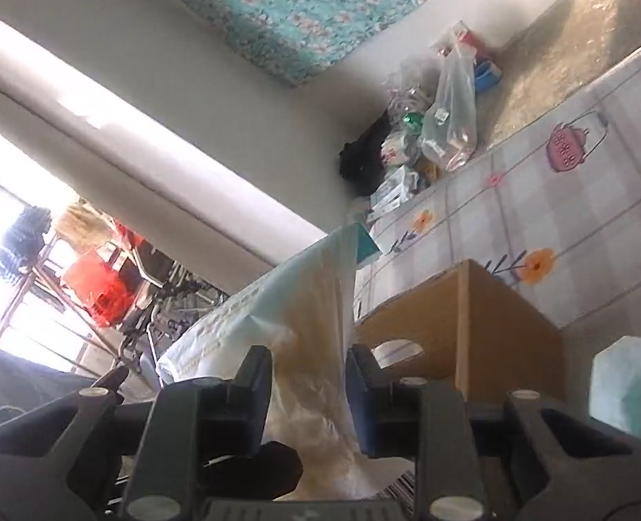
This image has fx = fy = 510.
Which is nearer in depth, the point at (375,289) or the point at (122,294)?
It's the point at (375,289).
If I drew a straight line from the point at (375,289) to the point at (627,310), how long would it be, in millimeters?
336 millimeters or so.
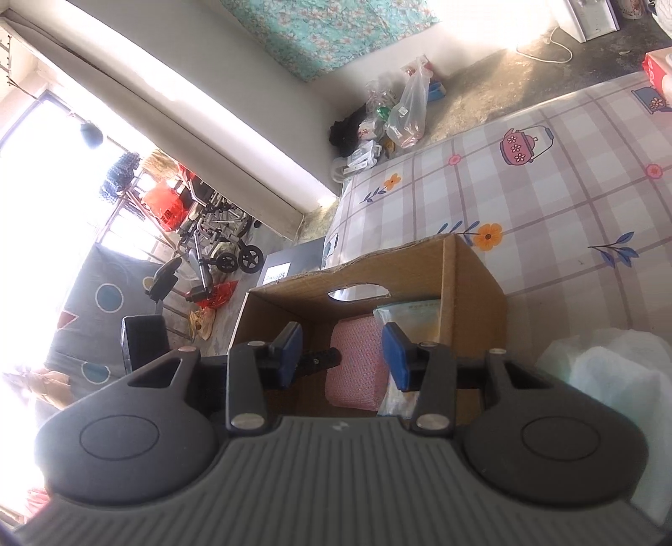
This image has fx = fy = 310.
Which is nearer in depth, the point at (415,296) or the point at (203,143)?
It's the point at (415,296).
If I drew a straight line from the point at (246,414) to the point at (475,335), how long would it be, in millimeters?
186 millimeters or so.
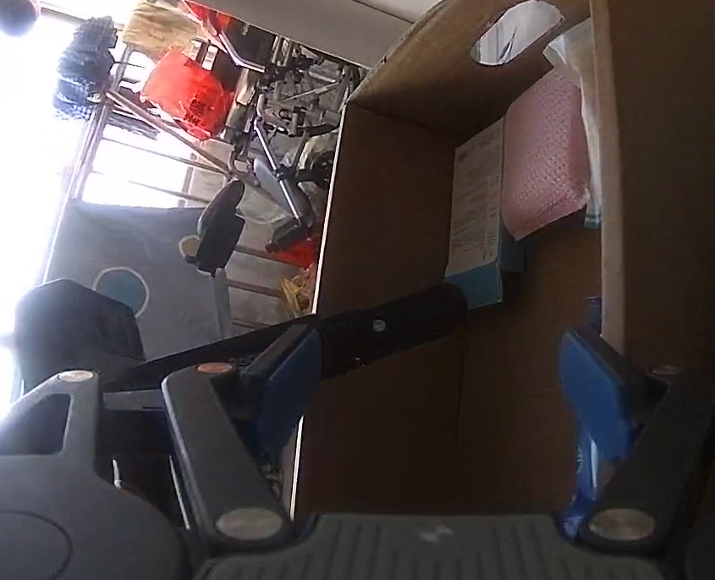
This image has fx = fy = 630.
Which is nearer in depth, the point at (186,95) or the point at (642,41)?
It's the point at (642,41).
If I drew a straight line from the point at (493,349) to the point at (655,265), how long would it be, in millimeters?
244 millimeters or so.
